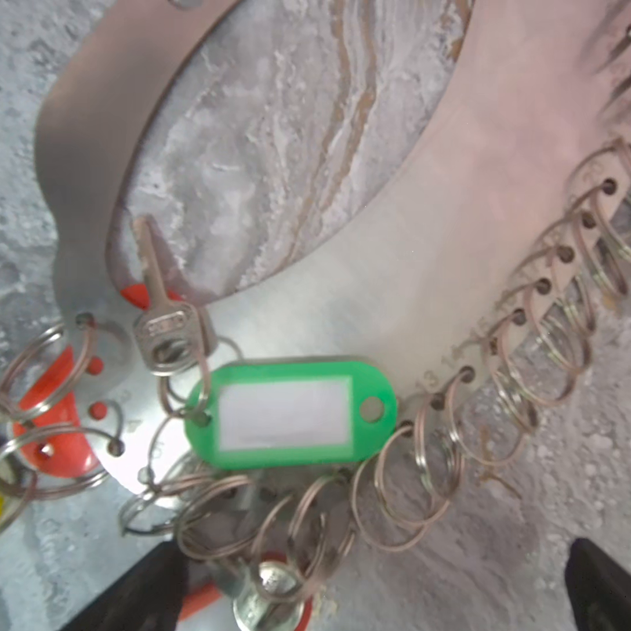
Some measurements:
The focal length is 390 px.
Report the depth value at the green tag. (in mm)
93
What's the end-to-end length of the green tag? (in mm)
44
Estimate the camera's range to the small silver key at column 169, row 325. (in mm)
95
